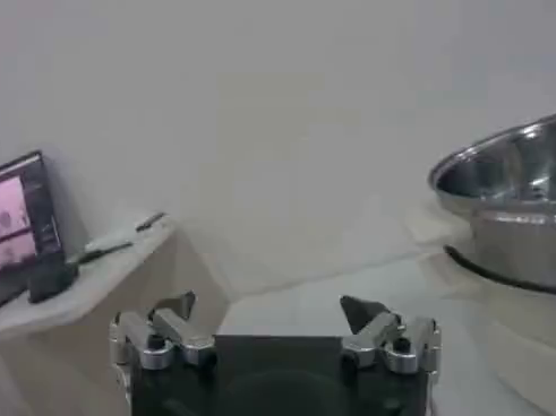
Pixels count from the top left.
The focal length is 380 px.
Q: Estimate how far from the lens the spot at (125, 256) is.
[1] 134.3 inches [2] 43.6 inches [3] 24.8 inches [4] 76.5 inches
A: 3
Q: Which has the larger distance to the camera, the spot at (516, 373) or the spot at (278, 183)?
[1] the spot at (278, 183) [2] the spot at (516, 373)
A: 1
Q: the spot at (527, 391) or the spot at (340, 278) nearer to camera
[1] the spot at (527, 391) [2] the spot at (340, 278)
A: 1
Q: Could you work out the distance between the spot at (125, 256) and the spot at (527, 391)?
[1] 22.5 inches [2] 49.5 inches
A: 1
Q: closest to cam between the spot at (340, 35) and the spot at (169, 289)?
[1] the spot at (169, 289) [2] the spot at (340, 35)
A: 2
